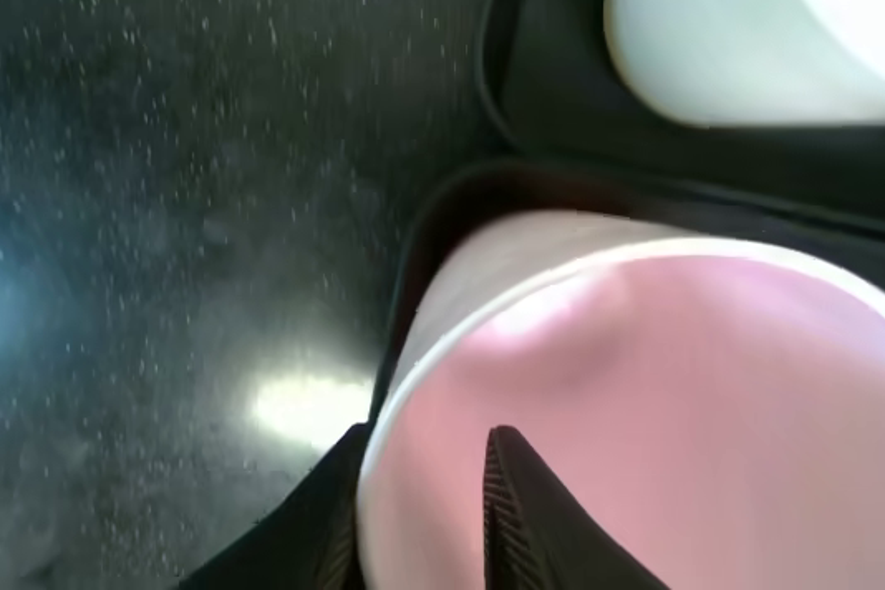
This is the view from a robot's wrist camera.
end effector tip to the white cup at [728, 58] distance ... 0.093 m
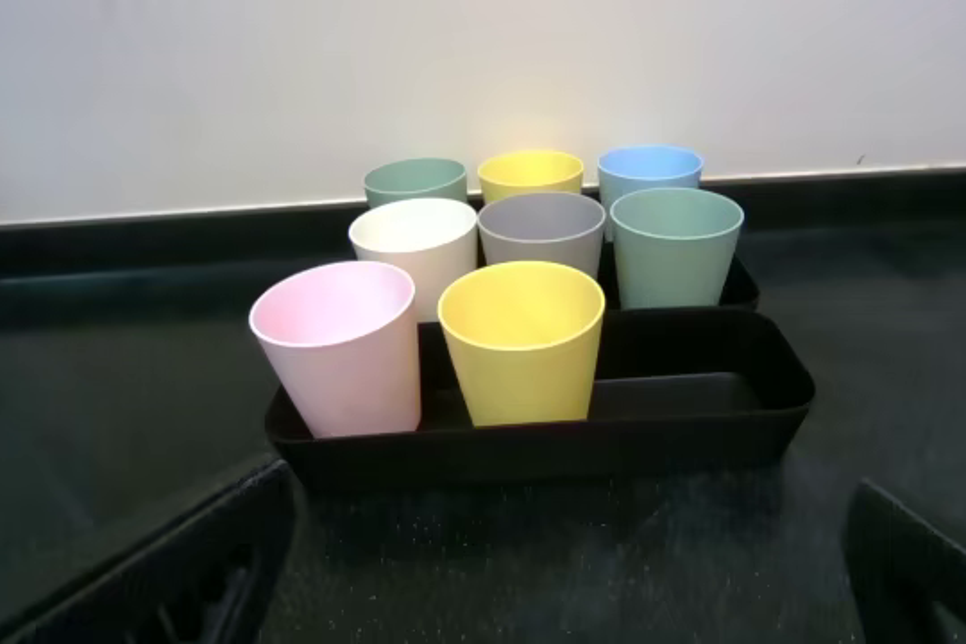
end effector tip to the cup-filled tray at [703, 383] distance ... 0.267 m
